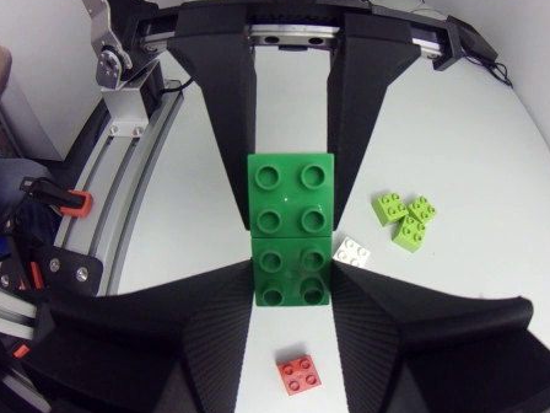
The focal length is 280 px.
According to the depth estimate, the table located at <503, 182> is 0.37 m from the camera.
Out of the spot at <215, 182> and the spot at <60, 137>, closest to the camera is the spot at <215, 182>.
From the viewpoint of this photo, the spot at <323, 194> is 0.11 m away.
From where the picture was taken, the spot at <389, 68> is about 0.09 m away.
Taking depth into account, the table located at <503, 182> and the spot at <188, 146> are 0.52 m apart.
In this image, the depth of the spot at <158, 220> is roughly 0.30 m.
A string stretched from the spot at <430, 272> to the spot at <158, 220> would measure 0.32 m.
